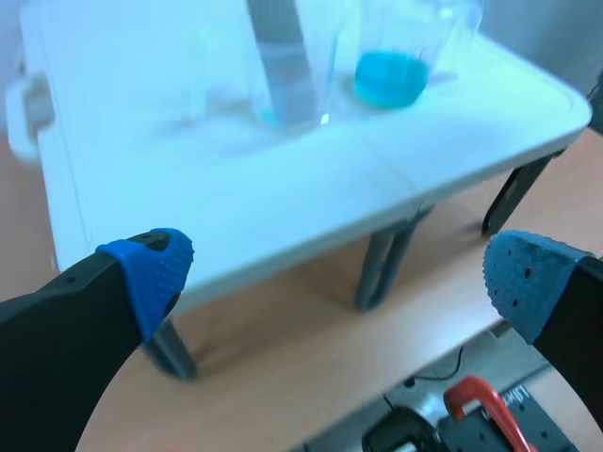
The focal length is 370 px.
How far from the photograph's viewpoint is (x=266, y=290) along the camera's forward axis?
506 millimetres

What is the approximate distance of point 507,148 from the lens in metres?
0.357

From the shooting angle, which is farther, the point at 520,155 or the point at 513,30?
the point at 513,30

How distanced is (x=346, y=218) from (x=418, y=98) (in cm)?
19.4

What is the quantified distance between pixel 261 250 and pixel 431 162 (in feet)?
0.591

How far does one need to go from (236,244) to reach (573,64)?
6.085 ft

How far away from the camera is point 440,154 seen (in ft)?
1.134

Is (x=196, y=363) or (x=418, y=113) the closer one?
(x=418, y=113)

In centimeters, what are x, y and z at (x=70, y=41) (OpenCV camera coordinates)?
(-28.2, -23.1, 44.1)

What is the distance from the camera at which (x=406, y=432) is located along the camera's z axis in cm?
37.3

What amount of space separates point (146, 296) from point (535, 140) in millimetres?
399

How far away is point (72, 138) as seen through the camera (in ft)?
1.096

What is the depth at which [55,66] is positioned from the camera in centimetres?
40.6

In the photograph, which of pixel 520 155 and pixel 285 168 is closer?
pixel 285 168

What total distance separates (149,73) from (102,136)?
113 millimetres

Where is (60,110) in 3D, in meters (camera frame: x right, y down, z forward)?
(-0.239, -0.121, 0.360)

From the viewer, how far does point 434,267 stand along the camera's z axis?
0.539m

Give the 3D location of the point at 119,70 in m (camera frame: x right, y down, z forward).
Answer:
(-0.208, -0.183, 0.411)

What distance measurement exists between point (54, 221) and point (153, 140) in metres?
0.113

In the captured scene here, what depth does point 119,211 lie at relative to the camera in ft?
0.942

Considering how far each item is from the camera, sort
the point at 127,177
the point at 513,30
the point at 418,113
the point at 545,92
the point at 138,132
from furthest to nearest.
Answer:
the point at 513,30 → the point at 545,92 → the point at 418,113 → the point at 138,132 → the point at 127,177

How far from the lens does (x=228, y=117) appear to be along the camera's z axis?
36.9 centimetres

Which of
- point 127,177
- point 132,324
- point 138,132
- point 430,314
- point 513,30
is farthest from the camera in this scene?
point 513,30
